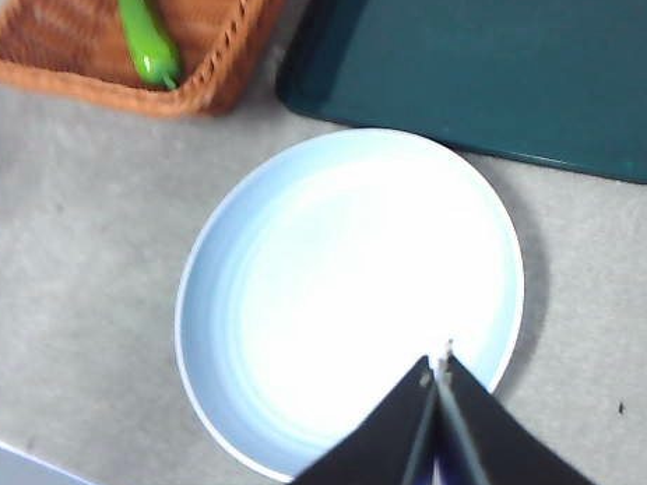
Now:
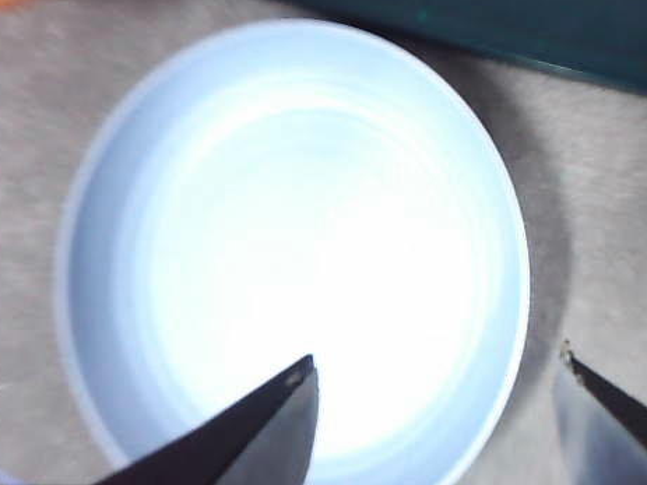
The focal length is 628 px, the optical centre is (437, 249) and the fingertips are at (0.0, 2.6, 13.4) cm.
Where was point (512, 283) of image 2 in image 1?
[511, 287]
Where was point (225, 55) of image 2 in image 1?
[316, 152]
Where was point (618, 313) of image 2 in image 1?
[582, 310]
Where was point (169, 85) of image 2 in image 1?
[278, 167]
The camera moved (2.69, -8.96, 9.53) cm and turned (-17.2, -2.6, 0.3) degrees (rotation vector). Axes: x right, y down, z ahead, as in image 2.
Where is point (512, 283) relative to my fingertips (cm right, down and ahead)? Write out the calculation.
Match in image 1: (511, 287)
Lens distortion: small
Without the rotation = (511, 287) rotated by (17.2, 2.6, -0.3) degrees = (542, 95)
Disparity in y = 95 − 283 = -188 px
Pixels from centre = 95 − 249 = -154 px
Depth = (focal length × move down − pixels from centre × move ahead) ÷ disparity = (628 × (-8.96) − (-154) × 9.53) ÷ (-188) = (-5626.88 − (-1467.62)) ÷ (-188) = -4159.26 ÷ (-188) = 22.1 cm
Right of the camera = (x − centre x) × depth ÷ focal length = (512 − 437) × 22.1 ÷ 628 = 2.6 cm
Down from the camera = (y − centre y) × depth ÷ focal length = (283 − 249) × 22.1 ÷ 628 = 1.2 cm
Offset = (right, down, depth) − fingertips = (2.6, 1.2, 22.1) − (0.0, 2.6, 13.4) = (2.6, -1.4, 8.7) cm
Between the fingers? no
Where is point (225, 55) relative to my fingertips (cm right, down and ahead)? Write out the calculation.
Match in image 1: (316, 152)
Lens distortion: small
Without the rotation = (316, 152) rotated by (17.2, 2.6, -0.3) degrees = (334, -55)
Disparity in y = -55 − 55 = -110 px
Pixels from centre = -55 − 249 = -304 px
Depth = (focal length × move down − pixels from centre × move ahead) ÷ disparity = (628 × (-8.96) − (-304) × 9.53) ÷ (-110) = (-5626.88 − (-2897.12)) ÷ (-110) = -2729.76 ÷ (-110) = 24.8 cm
Right of the camera = (x − centre x) × depth ÷ focal length = (225 − 437) × 24.8 ÷ 628 = -8.4 cm
Down from the camera = (y − centre y) × depth ÷ focal length = (55 − 249) × 24.8 ÷ 628 = -7.7 cm
Offset = (right, down, depth) − fingertips = (-8.4, -7.7, 24.8) − (0.0, 2.6, 13.4) = (-8.4, -10.3, 11.4) cm
Between the fingers? no
